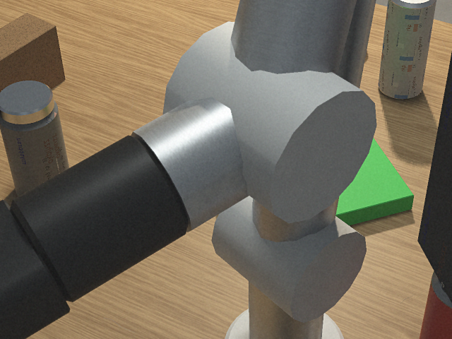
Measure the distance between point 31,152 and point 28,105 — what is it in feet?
0.16

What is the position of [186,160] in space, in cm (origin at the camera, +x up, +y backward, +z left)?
(0.4, -44.6, 2.0)

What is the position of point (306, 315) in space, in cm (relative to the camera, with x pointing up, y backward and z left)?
(-10.8, -66.0, -6.0)

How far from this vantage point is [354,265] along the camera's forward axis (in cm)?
67.1

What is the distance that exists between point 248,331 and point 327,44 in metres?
0.36

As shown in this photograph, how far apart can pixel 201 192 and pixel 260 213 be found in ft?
0.63

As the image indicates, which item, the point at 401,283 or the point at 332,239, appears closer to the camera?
the point at 332,239

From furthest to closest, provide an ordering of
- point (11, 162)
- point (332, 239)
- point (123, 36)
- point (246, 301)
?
point (123, 36)
point (11, 162)
point (246, 301)
point (332, 239)

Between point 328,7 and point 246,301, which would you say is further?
point 246,301

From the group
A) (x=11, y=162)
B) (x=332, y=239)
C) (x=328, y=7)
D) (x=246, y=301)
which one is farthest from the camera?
(x=11, y=162)

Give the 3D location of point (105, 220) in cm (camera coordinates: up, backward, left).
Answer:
(-2.5, -43.4, 5.9)

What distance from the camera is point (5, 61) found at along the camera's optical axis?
3.320 ft

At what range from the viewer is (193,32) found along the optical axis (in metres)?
1.18

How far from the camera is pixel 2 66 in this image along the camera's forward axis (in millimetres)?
1011

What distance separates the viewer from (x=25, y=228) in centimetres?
43.0

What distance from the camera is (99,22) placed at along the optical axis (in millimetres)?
1204

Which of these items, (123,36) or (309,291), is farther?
(123,36)

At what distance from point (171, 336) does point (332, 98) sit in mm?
431

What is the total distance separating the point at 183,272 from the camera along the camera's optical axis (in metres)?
0.87

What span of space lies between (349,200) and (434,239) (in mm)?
279

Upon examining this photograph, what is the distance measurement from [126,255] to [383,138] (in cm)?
61.8

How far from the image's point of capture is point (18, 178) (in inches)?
36.17

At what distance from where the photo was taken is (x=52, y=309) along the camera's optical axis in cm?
43.7
